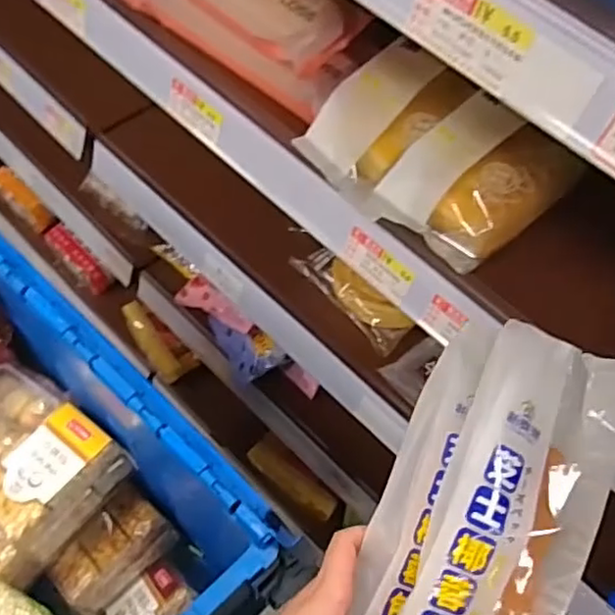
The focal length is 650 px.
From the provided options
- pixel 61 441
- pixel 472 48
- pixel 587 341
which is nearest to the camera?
pixel 472 48

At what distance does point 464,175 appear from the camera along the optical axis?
445 mm

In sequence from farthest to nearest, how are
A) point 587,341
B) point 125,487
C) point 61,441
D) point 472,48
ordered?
point 125,487
point 61,441
point 587,341
point 472,48

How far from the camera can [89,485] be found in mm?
651

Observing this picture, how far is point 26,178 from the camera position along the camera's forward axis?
1.283 meters

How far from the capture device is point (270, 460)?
118.7cm

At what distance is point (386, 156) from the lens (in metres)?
0.480

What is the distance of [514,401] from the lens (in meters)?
0.333

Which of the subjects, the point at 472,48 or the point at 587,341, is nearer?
the point at 472,48

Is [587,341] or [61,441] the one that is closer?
[587,341]

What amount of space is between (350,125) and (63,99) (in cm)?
54.7

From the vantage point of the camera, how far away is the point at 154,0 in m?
0.584

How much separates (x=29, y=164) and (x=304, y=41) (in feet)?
3.122

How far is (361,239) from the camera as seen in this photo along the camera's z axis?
50.1 cm

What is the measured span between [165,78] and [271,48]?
0.430ft

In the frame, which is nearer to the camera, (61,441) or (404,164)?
(404,164)

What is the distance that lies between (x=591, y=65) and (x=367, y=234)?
22.5 centimetres

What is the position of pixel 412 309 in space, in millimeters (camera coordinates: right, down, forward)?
(80, 5, 485)

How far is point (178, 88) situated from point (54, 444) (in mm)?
363

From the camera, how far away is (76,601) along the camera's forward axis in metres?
0.686

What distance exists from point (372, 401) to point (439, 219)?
0.266 metres

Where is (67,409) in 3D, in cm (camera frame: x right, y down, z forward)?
(-25.1, 11.2, 67.5)

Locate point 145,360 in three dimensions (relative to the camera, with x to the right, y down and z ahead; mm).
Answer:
(-339, 122, 1368)
